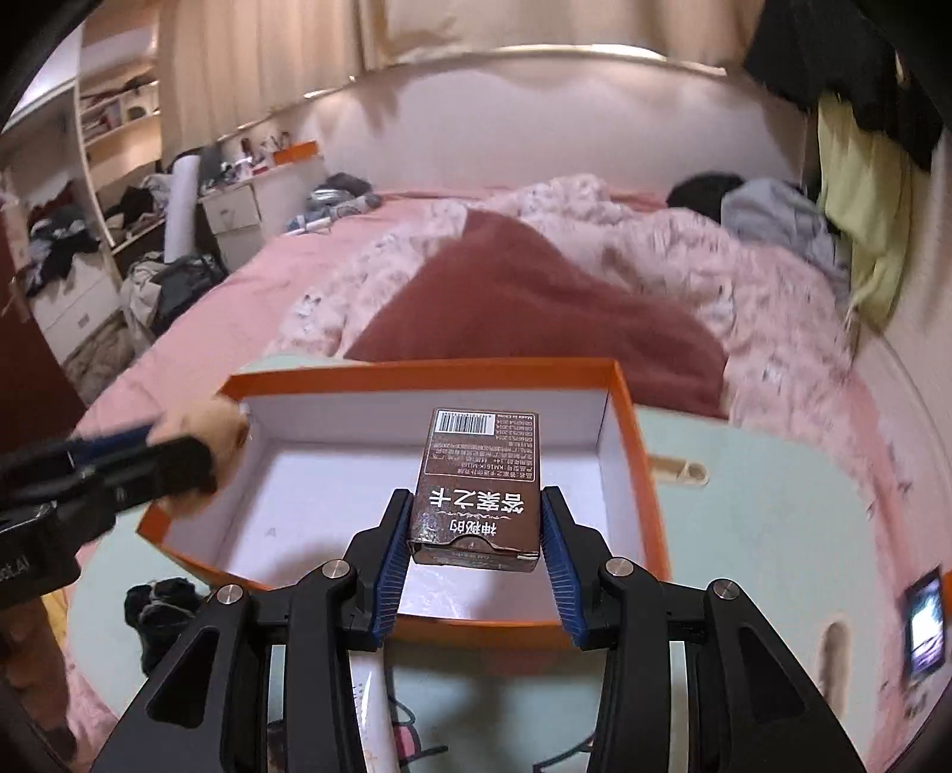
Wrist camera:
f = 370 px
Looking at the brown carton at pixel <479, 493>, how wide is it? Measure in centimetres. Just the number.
3.9
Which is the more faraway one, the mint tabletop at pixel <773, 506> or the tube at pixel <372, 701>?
mint tabletop
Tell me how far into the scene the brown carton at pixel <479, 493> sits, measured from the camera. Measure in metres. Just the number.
0.112
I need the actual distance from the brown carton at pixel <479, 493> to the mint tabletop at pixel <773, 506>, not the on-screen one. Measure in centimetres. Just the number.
19.9
